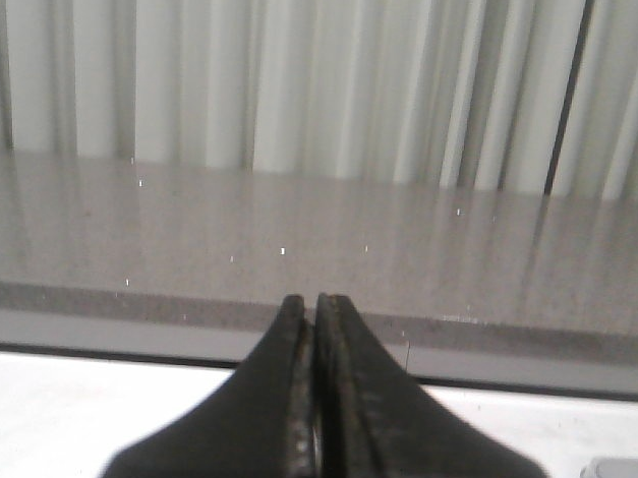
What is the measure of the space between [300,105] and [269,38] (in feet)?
0.521

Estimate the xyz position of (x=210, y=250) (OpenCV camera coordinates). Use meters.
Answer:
(-0.150, 0.016, 0.690)

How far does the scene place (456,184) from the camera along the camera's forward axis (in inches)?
46.00

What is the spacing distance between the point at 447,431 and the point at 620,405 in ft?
2.100

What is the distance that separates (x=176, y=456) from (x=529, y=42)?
3.968ft

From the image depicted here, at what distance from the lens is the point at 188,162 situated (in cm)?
120.1

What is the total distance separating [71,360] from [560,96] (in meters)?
1.060

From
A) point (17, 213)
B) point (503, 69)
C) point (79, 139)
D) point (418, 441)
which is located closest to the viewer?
point (418, 441)

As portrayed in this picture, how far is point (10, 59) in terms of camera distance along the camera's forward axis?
110.0 centimetres

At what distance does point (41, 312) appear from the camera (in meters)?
0.577

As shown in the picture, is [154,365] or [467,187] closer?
[154,365]

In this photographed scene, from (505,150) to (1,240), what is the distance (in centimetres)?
100.2

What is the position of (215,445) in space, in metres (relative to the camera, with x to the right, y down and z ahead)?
(-0.013, 0.025, 0.062)

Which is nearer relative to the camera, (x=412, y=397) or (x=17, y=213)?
(x=412, y=397)

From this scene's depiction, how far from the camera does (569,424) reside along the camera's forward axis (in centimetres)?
55.2

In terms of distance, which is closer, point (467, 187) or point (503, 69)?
point (503, 69)

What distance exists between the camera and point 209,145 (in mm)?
1149

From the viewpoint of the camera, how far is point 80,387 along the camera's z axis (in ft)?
1.802

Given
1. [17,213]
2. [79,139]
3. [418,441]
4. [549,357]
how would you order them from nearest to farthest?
[418,441], [549,357], [17,213], [79,139]

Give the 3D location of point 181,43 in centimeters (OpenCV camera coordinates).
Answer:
(-31.0, -44.2, 111.3)

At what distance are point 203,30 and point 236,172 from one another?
31.7cm

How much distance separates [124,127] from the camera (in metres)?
1.185

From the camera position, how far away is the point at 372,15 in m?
1.054
